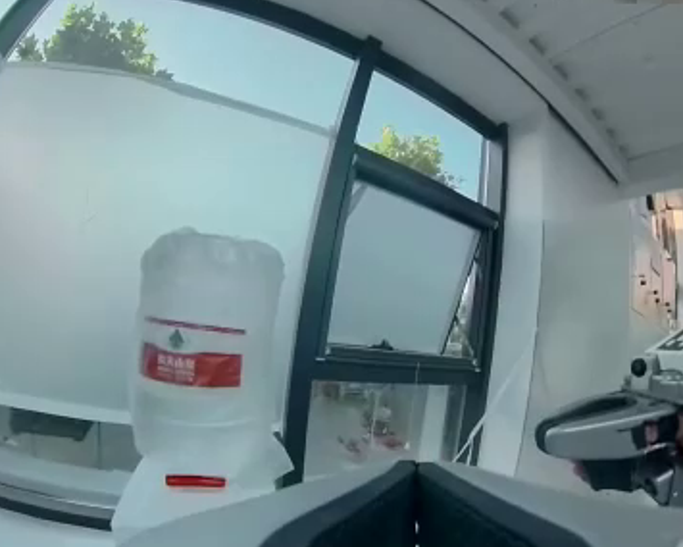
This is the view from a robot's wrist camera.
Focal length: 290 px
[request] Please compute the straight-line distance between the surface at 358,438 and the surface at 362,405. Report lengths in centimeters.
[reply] 17 cm
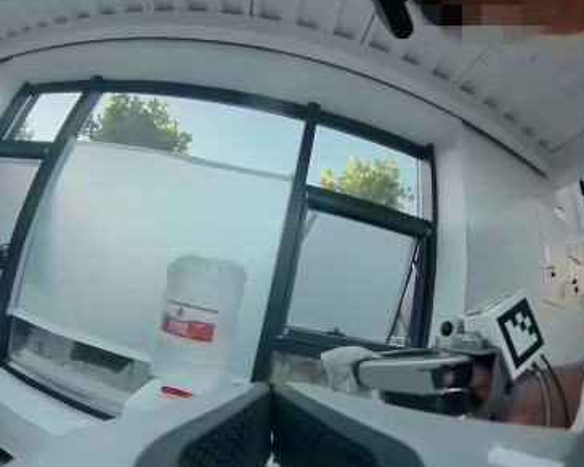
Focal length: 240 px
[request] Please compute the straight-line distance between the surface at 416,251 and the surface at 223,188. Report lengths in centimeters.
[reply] 131 cm
